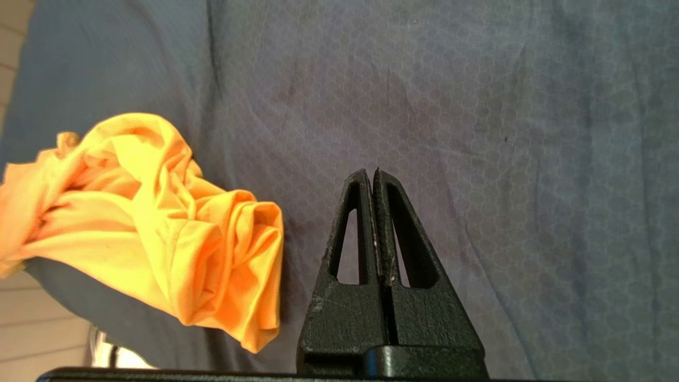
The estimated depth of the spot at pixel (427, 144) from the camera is 19.4 centimeters.
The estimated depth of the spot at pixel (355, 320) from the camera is 7.6 centimeters.
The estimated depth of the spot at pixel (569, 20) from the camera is 16.5 centimeters.
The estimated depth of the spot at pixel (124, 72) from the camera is 38.9 centimeters.
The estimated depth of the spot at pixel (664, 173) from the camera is 13.7 centimeters.
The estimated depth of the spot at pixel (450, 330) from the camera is 7.3 centimeters.
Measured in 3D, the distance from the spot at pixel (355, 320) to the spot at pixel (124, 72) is 43.6 centimeters.
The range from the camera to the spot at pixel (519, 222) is 16.4 centimeters.
